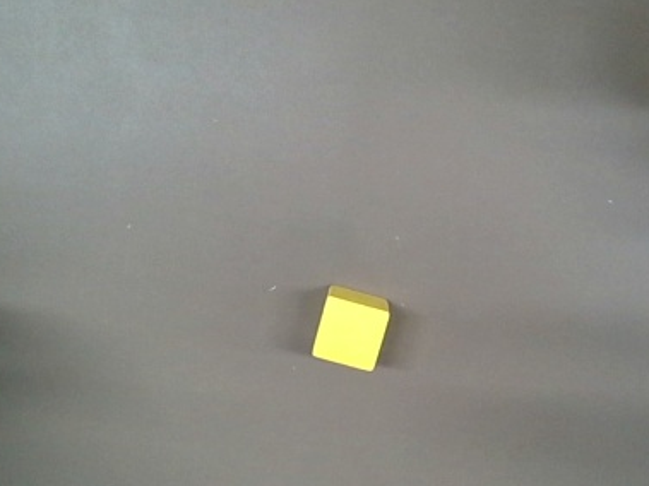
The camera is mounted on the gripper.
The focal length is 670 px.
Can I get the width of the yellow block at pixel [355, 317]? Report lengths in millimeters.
Something like 50 mm.
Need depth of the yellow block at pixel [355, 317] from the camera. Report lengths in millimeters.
Estimated at 510 mm.
